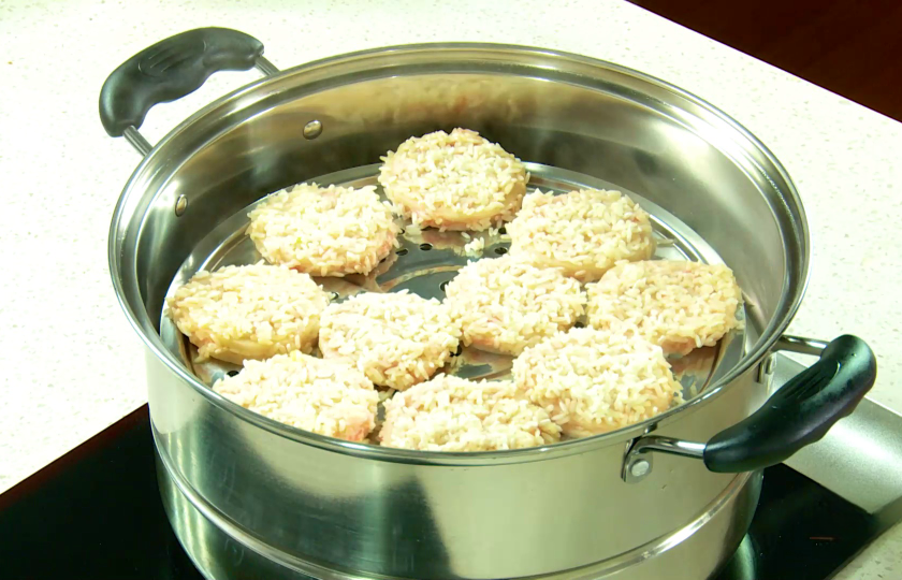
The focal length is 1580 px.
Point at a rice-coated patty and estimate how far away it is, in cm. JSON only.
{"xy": [465, 418], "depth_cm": 64.8}
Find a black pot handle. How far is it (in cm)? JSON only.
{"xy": [776, 415], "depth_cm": 57.0}
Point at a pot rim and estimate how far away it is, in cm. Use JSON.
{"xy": [440, 455], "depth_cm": 55.0}
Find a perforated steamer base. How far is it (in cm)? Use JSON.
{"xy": [444, 262], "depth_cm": 78.6}
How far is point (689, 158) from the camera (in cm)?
77.9
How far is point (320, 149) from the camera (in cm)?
82.0
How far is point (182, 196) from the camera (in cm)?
75.8
